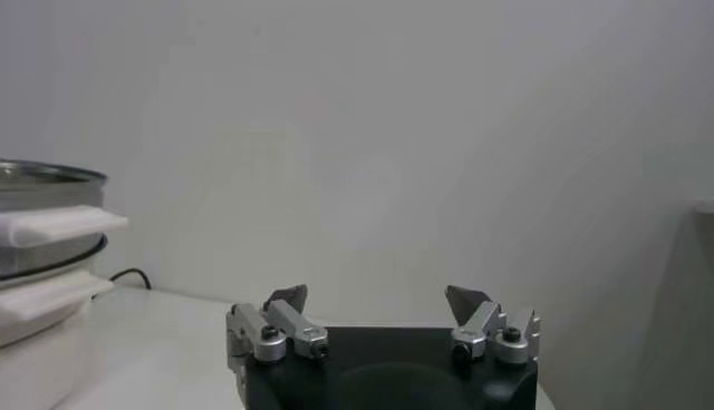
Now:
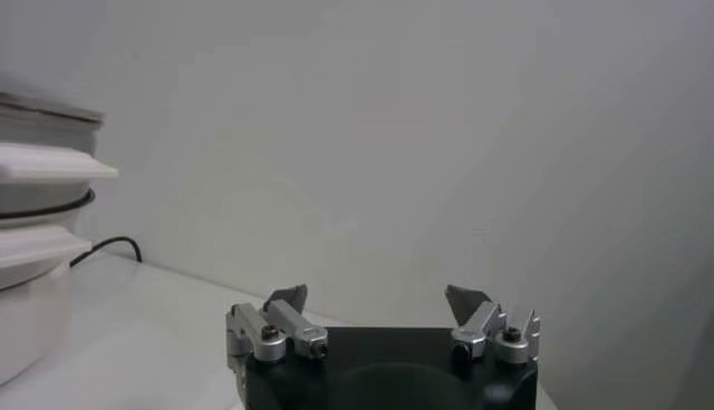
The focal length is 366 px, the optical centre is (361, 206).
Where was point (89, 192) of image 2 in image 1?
[103, 237]
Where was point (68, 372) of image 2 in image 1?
[102, 394]
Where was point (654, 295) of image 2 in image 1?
[615, 269]
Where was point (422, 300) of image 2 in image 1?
[409, 296]
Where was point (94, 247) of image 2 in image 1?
[106, 281]
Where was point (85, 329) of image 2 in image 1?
[110, 356]
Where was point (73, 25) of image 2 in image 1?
[64, 80]
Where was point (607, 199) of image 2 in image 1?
[564, 188]
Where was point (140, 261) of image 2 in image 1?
[149, 288]
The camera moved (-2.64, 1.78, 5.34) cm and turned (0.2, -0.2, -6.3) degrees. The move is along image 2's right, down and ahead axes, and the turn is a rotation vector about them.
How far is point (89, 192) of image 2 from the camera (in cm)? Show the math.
Same point in image 1: (103, 237)
Lens distortion: small
Without the rotation = (103, 237) rotated by (-0.2, 0.2, 6.3) degrees = (103, 210)
Disparity in y = 210 - 192 = 18 px
Pixels from centre = 210 - 206 = 4 px
Depth = (focal length * move down - pixels from centre * move ahead) / disparity = (366 * 1.78 - 4 * 5.34) / 18 = (651.48 - 21.36) / 18 = 630.12 / 18 = 35.0 cm
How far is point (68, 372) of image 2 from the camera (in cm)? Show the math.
Same point in image 1: (102, 394)
Lens distortion: small
Without the rotation = (102, 394) rotated by (-0.2, 0.2, 6.3) degrees = (84, 366)
Disparity in x = 84 - 68 = 16 px
Pixels from centre = 84 - 361 = -277 px
Depth = (focal length * move right - pixels from centre * move ahead) / disparity = (366 * (-2.64) - (-277) * 5.34) / 16 = (-966.24 - (-1479.18)) / 16 = 512.94 / 16 = 32.1 cm
